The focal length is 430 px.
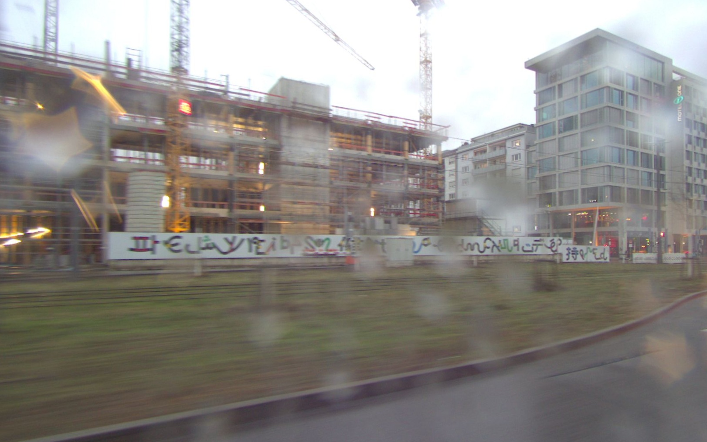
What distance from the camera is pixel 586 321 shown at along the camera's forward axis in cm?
702

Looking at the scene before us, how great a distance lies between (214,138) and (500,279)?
3595 centimetres

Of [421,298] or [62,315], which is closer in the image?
[62,315]

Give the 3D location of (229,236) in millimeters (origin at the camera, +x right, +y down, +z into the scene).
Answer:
(-10671, 1345, 37803)

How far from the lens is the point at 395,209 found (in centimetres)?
5432

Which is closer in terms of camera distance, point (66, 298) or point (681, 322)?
point (681, 322)

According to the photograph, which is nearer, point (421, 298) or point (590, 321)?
point (590, 321)

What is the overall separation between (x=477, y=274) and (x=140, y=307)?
51.2 ft

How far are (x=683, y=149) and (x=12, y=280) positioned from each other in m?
94.6

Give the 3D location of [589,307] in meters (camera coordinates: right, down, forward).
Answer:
(4.97, 1.74, 8.67)

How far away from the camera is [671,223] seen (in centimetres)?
7451

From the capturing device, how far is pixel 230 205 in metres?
44.9

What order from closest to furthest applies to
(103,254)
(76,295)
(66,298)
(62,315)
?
(62,315) < (66,298) < (76,295) < (103,254)

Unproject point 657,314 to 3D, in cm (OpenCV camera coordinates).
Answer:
(614, 181, 823)

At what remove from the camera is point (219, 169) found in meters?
44.5

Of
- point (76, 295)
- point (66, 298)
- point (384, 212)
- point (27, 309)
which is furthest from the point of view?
point (384, 212)

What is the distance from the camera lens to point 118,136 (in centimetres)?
4551

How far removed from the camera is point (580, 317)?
7.28 meters

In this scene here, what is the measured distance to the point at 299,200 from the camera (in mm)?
48153

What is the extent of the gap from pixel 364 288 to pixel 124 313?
767 cm

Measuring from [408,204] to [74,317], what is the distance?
1799 inches

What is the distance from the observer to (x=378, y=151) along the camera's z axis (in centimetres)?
5315

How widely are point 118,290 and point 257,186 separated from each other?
31.8 metres
